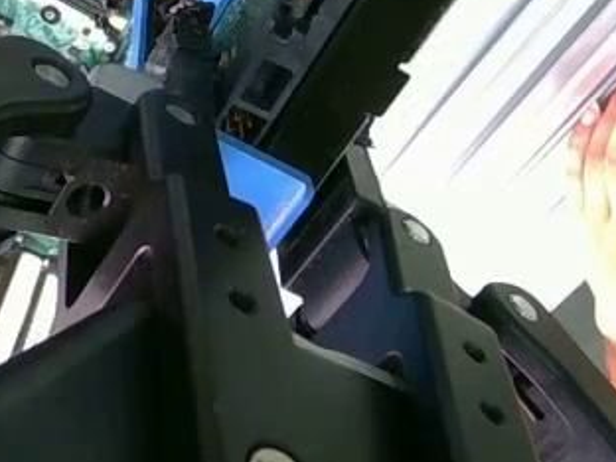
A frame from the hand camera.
[INFO] the surface at (77, 141) camera depth: 11 centimetres
[INFO] the surface at (162, 437) camera depth: 7 centimetres
[INFO] the surface at (196, 411) camera depth: 7 centimetres
[INFO] the surface at (303, 277) camera depth: 14 centimetres
[INFO] the surface at (439, 427) camera depth: 9 centimetres
[INFO] the surface at (305, 206) camera depth: 13 centimetres
[INFO] viewer distance to the surface at (484, 83): 50 centimetres
